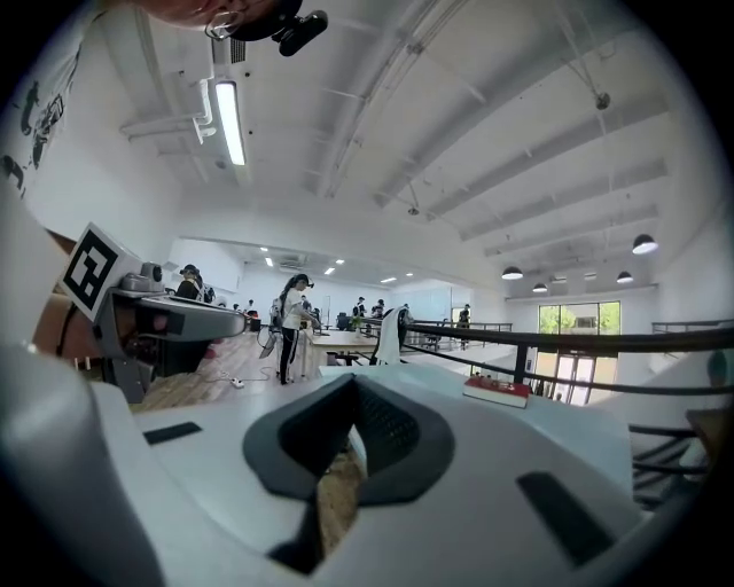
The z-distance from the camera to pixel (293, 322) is 93.3 inches.
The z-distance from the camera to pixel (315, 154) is 91.5 inches.
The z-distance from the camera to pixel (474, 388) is 23.4 inches.
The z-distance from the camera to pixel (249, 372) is 91.4 inches.
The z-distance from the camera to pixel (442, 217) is 155.7 inches.
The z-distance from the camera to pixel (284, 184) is 118.0 inches.
